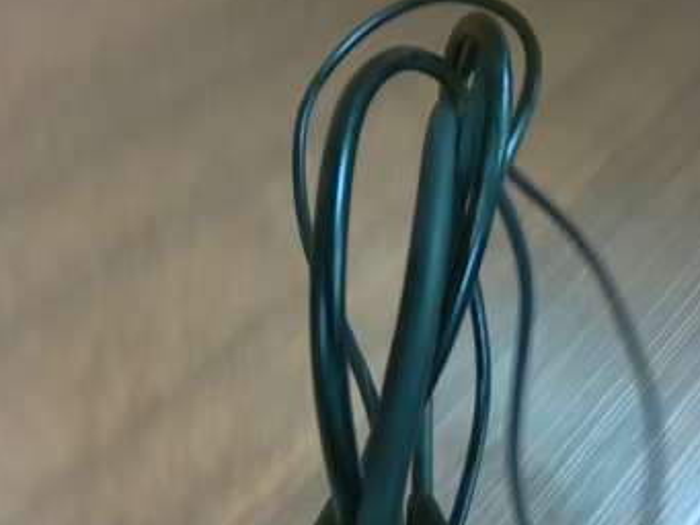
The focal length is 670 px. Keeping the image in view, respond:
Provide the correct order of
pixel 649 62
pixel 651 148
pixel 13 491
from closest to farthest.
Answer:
pixel 13 491 → pixel 651 148 → pixel 649 62

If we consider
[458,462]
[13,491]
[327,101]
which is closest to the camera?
[13,491]

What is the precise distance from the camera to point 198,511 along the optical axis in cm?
21.5

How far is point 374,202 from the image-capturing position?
0.294 meters

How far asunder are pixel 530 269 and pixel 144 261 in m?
0.161

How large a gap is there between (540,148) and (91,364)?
229mm

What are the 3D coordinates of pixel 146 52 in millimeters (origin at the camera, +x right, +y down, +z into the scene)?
(-93, -96, 315)

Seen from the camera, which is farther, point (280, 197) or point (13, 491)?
point (280, 197)

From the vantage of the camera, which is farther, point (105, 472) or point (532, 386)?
point (532, 386)

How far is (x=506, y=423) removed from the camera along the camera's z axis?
25.1cm

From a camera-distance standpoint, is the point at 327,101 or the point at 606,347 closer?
the point at 606,347

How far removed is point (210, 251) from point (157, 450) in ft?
0.263

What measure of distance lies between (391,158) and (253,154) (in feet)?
0.205

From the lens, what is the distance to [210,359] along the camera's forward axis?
242 mm

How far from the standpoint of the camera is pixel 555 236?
11.95 inches

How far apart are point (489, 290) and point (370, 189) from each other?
2.71 inches

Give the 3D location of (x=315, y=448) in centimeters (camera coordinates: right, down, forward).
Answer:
(-1.2, 6.5, 23.2)

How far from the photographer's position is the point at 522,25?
1.242 feet

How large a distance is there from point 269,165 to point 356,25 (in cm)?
10.8

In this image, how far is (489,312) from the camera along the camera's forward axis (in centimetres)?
27.6

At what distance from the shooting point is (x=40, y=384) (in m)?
0.227

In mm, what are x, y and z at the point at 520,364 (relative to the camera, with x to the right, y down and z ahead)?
(69, 41, 266)

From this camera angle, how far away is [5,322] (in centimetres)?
23.6
